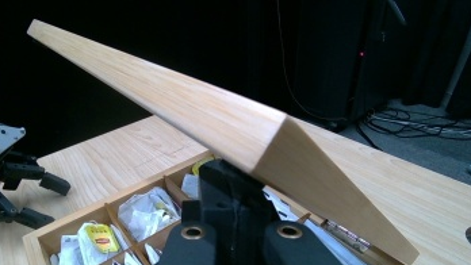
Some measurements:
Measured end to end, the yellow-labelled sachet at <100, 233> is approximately 3cm.
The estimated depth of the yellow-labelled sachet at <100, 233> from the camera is 28cm.
